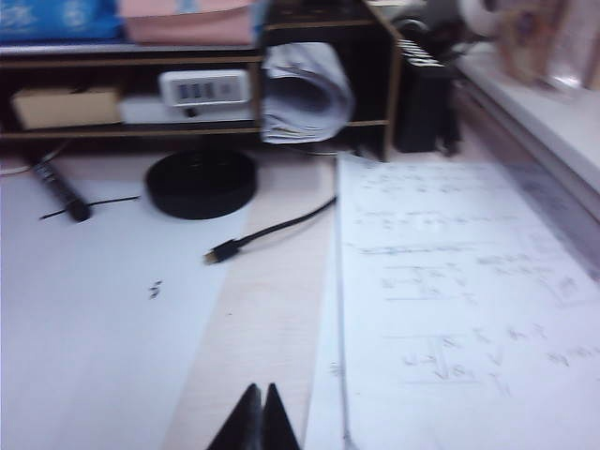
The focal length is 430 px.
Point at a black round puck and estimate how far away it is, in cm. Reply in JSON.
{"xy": [202, 183], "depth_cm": 39.5}
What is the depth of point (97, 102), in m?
0.401
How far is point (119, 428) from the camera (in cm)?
21.4
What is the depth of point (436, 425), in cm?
21.2
